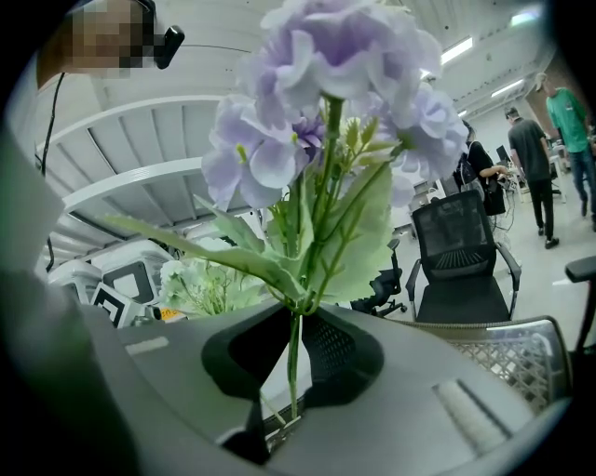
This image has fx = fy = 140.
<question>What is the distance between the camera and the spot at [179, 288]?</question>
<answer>16.2 cm</answer>
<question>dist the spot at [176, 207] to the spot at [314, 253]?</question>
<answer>84.9 cm</answer>
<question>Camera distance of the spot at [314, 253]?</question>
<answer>8.9 cm</answer>
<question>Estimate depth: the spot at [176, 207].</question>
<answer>60.2 cm</answer>
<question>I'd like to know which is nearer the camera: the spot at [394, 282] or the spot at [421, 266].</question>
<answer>The spot at [421, 266]</answer>
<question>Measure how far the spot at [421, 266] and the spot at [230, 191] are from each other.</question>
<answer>109.8 cm</answer>
